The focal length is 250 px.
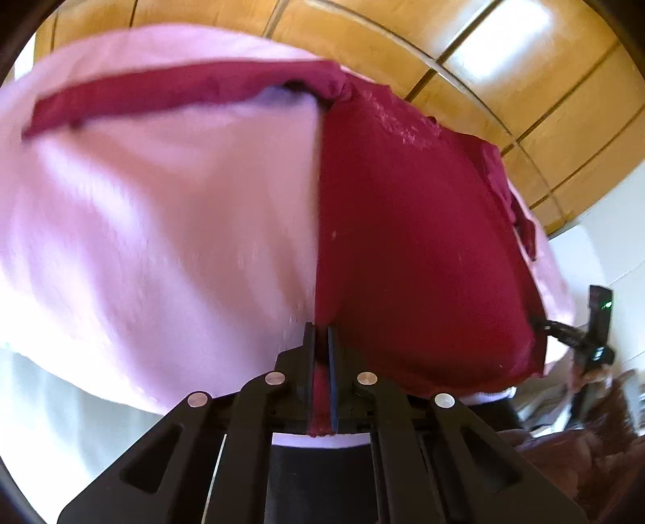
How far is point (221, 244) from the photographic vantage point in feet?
0.394

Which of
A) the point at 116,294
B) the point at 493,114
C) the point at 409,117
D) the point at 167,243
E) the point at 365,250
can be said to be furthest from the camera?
the point at 493,114

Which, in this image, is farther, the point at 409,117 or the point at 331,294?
the point at 409,117

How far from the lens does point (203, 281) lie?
10.8cm

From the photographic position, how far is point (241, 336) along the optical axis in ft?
0.353

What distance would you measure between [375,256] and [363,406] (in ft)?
0.338

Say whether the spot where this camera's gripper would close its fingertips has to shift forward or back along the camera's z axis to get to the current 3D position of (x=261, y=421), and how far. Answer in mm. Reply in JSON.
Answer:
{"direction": "back", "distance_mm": 74}

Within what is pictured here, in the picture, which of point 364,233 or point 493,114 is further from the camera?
point 493,114

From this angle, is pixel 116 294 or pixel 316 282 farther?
pixel 316 282

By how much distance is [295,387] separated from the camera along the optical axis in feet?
0.243

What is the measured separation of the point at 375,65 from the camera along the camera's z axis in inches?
16.16

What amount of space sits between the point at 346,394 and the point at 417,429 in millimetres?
26

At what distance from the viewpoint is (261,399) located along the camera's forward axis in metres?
0.065

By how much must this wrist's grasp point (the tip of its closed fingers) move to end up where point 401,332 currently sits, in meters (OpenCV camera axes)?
(0.045, 0.003, 0.007)

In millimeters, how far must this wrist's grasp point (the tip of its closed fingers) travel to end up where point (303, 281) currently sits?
30

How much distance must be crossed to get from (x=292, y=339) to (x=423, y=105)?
0.646 m

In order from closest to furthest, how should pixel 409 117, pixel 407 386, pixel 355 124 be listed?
pixel 407 386 < pixel 355 124 < pixel 409 117

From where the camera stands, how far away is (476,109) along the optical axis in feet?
1.556

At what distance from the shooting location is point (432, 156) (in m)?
0.279

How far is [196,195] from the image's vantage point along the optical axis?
0.406 feet

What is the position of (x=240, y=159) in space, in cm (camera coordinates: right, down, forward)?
(-5.7, -7.3, 15.0)

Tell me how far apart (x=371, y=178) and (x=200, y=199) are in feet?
0.415

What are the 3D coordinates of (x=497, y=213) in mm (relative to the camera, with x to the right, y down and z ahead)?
(264, -84, 305)

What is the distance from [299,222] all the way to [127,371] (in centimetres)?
12.6

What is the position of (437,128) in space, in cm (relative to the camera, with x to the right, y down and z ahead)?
(20.3, -25.2, 36.1)

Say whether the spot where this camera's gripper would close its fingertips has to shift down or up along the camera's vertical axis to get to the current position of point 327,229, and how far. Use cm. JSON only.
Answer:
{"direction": "up", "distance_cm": 5.8}

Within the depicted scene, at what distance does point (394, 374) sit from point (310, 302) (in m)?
0.063
